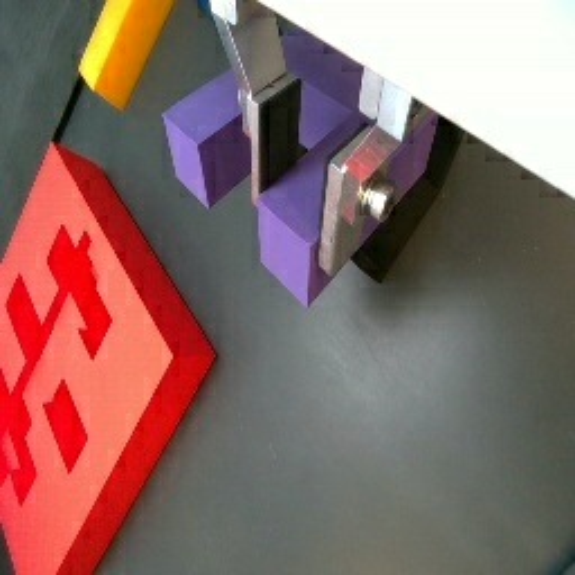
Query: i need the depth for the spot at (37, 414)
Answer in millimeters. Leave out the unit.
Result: 316
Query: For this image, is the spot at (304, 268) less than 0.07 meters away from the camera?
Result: No
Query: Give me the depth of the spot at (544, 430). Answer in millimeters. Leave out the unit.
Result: 190
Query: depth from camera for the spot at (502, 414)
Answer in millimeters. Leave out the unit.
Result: 200
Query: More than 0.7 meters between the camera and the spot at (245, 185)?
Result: No
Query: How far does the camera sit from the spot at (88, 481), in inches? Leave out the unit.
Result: 10.9
